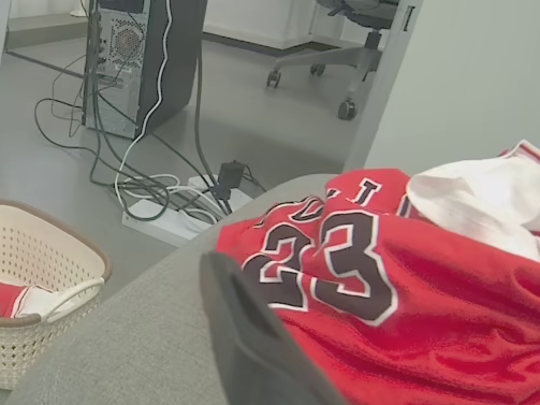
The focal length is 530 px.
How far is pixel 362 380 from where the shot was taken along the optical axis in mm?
298

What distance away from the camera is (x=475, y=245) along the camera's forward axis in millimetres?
303

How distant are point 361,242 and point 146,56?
4.017 feet

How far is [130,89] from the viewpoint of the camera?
1.426 m

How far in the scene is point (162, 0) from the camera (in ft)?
4.434

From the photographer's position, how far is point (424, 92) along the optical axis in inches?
34.32

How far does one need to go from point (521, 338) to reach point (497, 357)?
17 millimetres

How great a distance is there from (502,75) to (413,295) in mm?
610

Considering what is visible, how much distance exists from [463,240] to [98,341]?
21.0cm

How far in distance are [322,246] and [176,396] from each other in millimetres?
118

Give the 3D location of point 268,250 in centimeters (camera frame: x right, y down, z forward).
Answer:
(-0.2, 3.1, 35.3)

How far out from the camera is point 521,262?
299 millimetres

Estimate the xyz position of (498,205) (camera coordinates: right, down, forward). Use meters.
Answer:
(0.116, 0.001, 0.325)

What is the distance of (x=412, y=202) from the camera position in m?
0.338

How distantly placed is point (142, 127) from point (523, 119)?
3.151 ft

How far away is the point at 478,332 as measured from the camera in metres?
0.307

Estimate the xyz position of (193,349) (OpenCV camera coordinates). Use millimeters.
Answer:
(-44, 87, 313)

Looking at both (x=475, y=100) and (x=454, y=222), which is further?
(x=475, y=100)

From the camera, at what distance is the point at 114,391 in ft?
0.939
